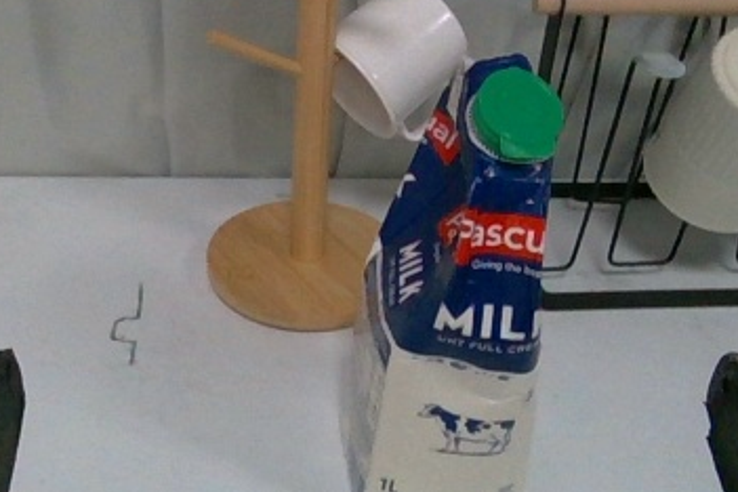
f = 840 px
1. The cap seen at x=518, y=112 width? Answer in inches.
I'd put it at 1.2 in.
2. Which is farther from the spot the photo was taken from, the cap seen at x=518, y=112 or the cup seen at x=402, y=45?
It would be the cup.
3. Q: distance between the cup seen at x=402, y=45 and the cap seen at x=518, y=112? Answer in inches.
Estimated: 7.4 in.
